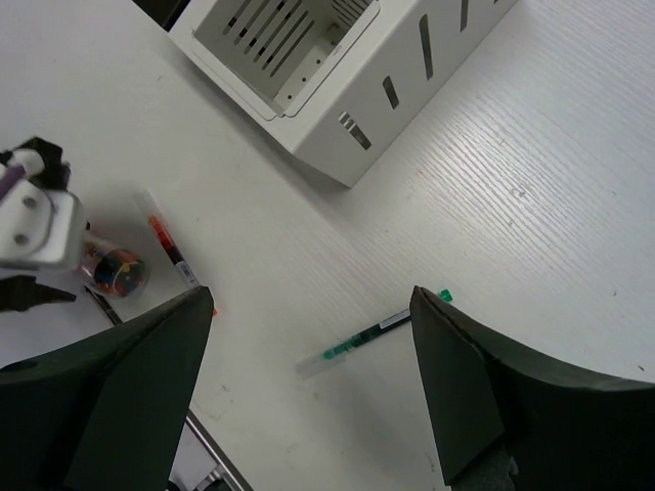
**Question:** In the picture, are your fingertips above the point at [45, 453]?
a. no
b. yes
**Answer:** b. yes

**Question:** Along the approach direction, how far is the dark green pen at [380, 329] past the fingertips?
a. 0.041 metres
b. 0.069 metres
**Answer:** b. 0.069 metres

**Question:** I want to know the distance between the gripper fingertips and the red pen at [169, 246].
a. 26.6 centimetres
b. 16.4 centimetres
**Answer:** a. 26.6 centimetres

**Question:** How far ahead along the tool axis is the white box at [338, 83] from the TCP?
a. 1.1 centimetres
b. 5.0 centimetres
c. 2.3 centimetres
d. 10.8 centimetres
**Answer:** d. 10.8 centimetres

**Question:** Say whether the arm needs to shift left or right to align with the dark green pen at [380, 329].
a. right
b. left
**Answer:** a. right

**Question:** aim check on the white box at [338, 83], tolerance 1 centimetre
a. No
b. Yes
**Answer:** a. No

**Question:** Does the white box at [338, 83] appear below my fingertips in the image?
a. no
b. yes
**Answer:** a. no

